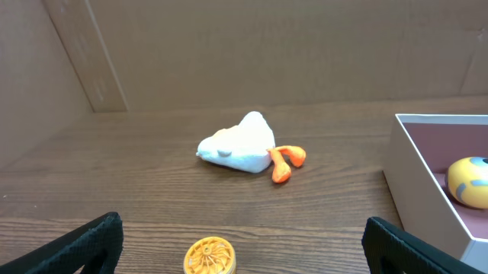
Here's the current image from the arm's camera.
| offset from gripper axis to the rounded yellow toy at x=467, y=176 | right by 0.25 metres, then down by 0.09 metres |
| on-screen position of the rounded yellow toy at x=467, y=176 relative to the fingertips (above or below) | above |
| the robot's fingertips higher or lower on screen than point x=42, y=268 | higher |
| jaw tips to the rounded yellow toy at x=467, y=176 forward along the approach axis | 0.16 metres |
